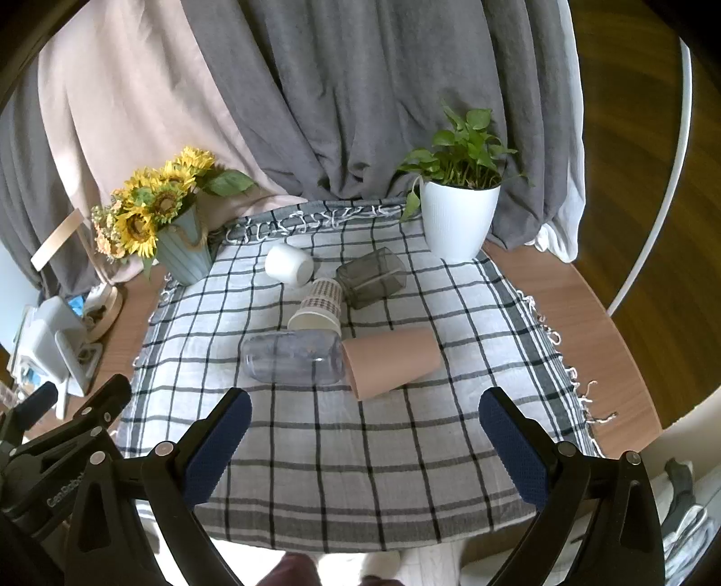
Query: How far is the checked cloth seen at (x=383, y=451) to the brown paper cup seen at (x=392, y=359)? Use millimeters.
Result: about 108 mm
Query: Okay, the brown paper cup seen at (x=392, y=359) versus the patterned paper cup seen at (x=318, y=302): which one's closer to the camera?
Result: the brown paper cup
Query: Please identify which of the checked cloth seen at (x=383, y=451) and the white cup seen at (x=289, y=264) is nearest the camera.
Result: the checked cloth
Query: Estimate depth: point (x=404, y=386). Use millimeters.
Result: about 340 mm
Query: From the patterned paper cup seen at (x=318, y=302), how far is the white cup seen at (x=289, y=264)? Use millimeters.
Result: about 121 mm
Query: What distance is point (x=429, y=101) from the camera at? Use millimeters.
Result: about 403 mm
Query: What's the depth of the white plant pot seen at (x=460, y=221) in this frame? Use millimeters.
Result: about 416 mm
